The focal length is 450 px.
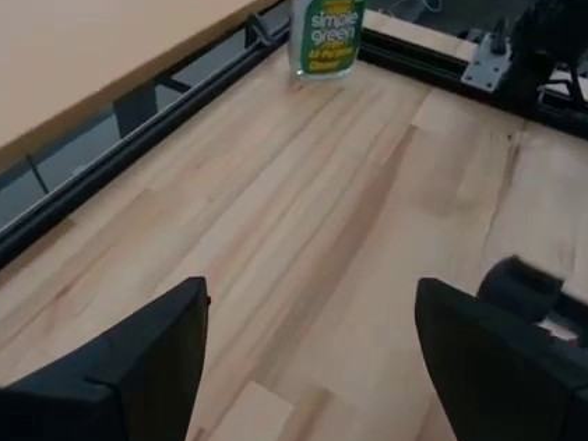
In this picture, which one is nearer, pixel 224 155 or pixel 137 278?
pixel 137 278

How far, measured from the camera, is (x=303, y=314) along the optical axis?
420 mm

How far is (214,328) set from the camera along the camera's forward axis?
0.402m

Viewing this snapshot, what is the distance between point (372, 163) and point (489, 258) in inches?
7.10

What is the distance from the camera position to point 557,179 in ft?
1.963

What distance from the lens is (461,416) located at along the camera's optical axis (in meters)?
0.087

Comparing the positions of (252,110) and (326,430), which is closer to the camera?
(326,430)

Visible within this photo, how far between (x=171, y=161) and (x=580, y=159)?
552 mm

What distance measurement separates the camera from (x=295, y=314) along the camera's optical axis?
1.376ft

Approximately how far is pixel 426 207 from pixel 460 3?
126.37 inches

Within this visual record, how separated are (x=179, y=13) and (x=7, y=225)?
1.476ft

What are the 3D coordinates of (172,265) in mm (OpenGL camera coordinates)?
(-120, -45, -441)

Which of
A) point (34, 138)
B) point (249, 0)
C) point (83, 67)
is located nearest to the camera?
point (34, 138)

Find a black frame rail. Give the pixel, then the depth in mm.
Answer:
[102,172], 497 mm

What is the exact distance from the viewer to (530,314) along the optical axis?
0.229m

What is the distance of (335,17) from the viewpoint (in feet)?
2.063

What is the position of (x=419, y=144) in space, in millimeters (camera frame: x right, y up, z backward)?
(169, 103, -615)

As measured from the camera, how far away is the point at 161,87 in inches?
26.03
